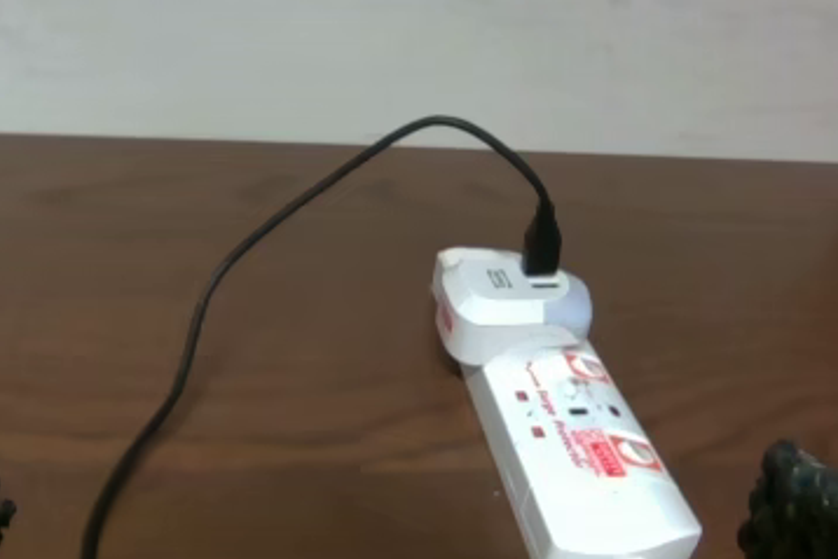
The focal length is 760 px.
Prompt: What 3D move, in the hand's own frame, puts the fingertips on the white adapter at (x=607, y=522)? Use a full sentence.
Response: It's 9.2 cm to the right, 13.4 cm down and 13.9 cm forward.

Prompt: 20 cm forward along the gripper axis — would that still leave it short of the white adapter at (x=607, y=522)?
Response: no

